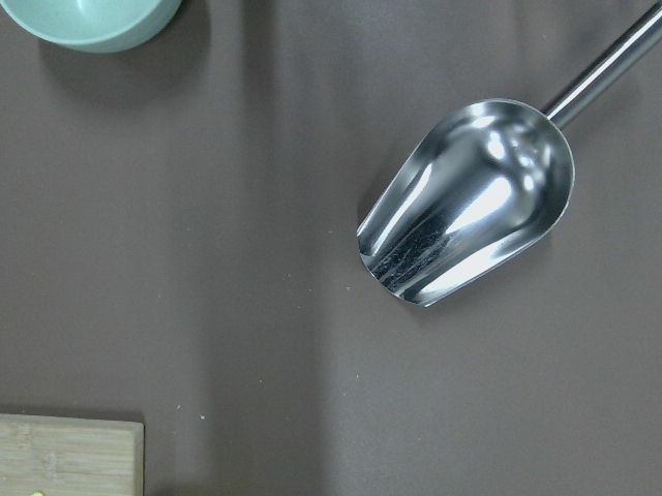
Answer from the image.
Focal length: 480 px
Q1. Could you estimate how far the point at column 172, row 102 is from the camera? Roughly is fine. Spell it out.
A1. thirty-six centimetres

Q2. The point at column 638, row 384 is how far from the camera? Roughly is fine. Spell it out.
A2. thirty-three centimetres

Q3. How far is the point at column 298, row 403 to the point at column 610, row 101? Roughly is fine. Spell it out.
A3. thirty centimetres

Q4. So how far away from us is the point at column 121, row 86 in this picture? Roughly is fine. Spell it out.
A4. thirty-six centimetres

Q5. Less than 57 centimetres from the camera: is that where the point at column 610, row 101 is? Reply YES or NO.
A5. YES

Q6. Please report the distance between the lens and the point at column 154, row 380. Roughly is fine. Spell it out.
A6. thirty-five centimetres

